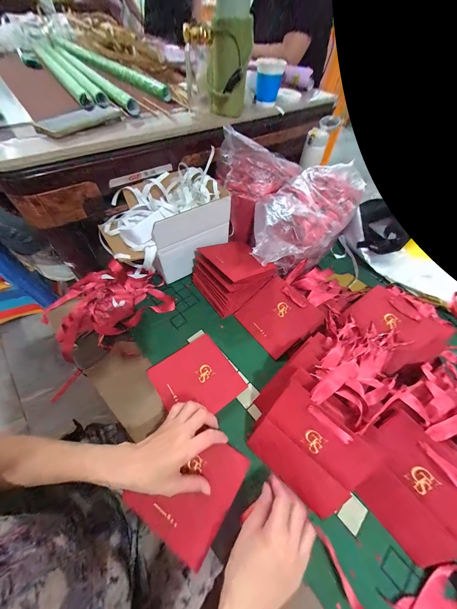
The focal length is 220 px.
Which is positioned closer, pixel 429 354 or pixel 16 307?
pixel 429 354

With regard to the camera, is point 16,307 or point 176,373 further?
point 16,307

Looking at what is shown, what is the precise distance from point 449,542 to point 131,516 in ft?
1.550

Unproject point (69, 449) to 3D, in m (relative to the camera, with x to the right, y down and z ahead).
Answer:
(-0.212, 0.193, 0.287)

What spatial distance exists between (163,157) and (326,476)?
2.209 ft

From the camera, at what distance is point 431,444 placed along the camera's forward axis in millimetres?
290

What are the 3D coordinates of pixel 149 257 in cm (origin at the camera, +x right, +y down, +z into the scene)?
(-16.6, -9.9, 44.9)

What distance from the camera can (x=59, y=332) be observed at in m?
0.463

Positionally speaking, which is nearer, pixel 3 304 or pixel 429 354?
pixel 429 354

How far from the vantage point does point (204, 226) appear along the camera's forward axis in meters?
0.482

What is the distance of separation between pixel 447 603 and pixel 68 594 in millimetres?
443

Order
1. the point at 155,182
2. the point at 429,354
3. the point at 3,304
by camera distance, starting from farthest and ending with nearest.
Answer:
the point at 3,304, the point at 155,182, the point at 429,354

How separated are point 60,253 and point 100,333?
0.549 metres

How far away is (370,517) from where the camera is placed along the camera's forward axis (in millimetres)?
316

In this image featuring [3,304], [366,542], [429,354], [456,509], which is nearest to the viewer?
[456,509]

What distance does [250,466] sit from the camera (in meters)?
0.337

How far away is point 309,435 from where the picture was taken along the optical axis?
0.316m

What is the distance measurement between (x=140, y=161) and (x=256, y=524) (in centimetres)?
66.4

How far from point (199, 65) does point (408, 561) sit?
92.9 centimetres

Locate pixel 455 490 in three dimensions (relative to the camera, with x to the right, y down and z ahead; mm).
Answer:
(288, 236, 273)

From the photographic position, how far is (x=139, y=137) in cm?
43.7

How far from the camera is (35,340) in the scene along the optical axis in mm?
950

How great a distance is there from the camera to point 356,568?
280mm
